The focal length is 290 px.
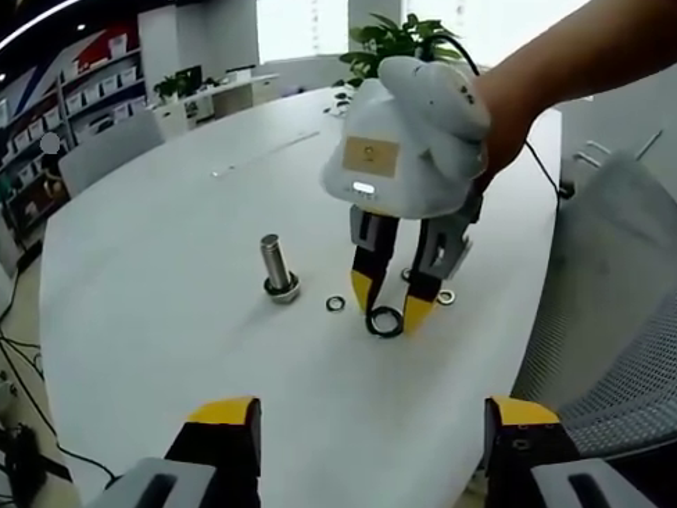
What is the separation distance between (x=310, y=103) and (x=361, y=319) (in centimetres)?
108.0

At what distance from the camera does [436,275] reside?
0.662ft

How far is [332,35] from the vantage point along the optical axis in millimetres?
2850

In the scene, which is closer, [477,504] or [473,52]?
[477,504]

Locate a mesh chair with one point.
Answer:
(640, 310)

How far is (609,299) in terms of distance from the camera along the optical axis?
0.656 ft

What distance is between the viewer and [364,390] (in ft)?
0.685

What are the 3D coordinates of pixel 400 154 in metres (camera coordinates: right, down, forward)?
(0.025, -0.041, 0.115)

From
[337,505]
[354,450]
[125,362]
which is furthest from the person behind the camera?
[125,362]

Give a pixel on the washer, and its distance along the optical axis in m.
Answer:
(386, 322), 0.258 m

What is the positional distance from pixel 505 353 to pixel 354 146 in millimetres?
216

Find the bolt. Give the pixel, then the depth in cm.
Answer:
(276,265), 26.2 cm

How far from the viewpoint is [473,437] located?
16.7 centimetres

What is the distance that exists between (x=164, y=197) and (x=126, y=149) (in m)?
0.622

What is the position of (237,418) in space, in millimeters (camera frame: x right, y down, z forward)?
(-37, 57, 89)

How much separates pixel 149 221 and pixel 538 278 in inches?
23.98

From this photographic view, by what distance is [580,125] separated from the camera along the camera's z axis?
162.1 centimetres

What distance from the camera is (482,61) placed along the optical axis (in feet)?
6.363

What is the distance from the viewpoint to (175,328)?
26.7 cm

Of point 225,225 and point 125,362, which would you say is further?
point 225,225
